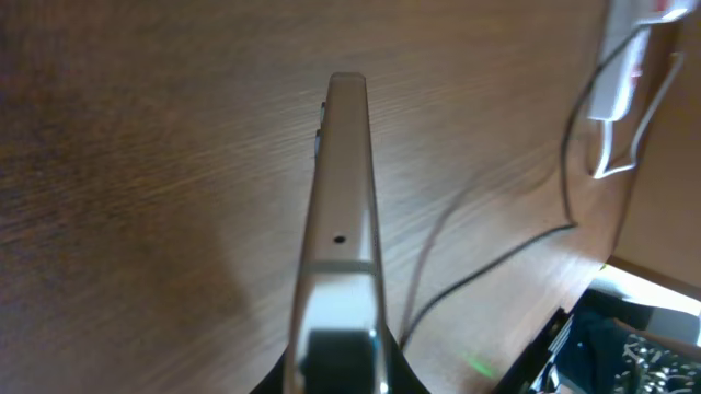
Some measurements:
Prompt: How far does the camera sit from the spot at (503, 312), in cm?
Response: I'd say 40.3 cm.

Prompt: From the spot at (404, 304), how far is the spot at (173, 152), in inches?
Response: roughly 7.5 in

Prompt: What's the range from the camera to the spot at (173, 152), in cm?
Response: I'd say 12.6 cm.

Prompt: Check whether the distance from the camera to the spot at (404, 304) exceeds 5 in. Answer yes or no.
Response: Yes

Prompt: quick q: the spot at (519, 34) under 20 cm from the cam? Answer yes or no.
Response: No

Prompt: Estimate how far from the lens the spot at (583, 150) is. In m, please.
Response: Roughly 0.442 m from the viewpoint.

